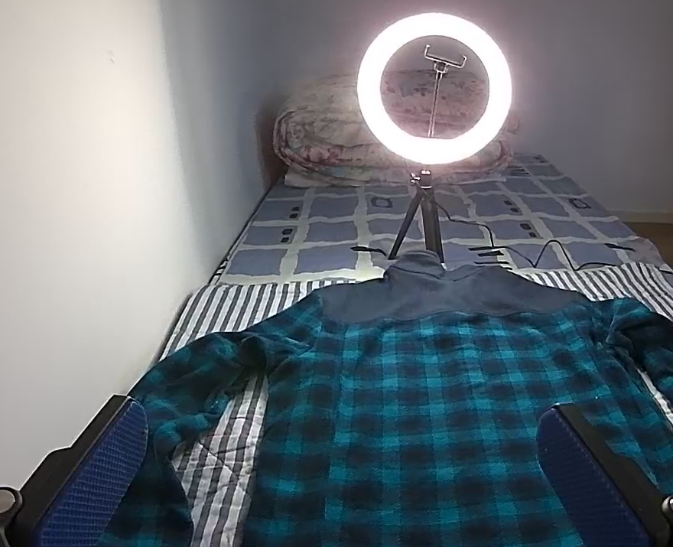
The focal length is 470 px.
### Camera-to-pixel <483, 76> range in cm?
About 78.2 cm.

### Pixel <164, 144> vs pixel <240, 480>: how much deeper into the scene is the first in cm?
About 26.7 cm.

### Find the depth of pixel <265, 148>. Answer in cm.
About 144.5 cm.

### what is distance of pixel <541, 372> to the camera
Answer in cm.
About 59.0 cm.

